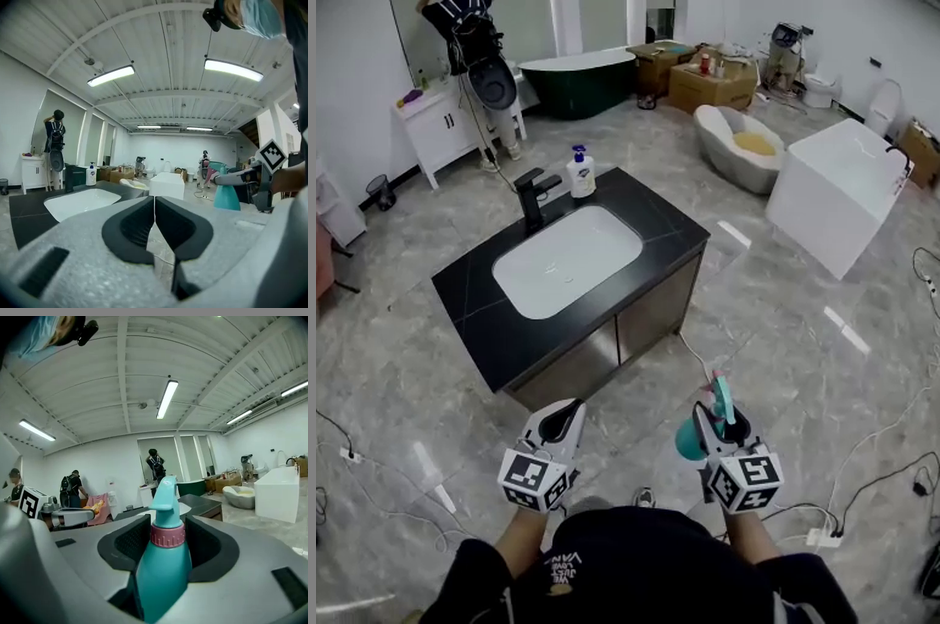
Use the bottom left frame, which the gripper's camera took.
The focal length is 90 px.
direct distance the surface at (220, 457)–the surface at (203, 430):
1.61 metres
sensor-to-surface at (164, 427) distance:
3.37 metres
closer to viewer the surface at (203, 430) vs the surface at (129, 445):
the surface at (129, 445)
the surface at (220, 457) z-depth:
3.86 metres
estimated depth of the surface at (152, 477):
3.39 metres
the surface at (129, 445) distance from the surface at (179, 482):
2.45 metres
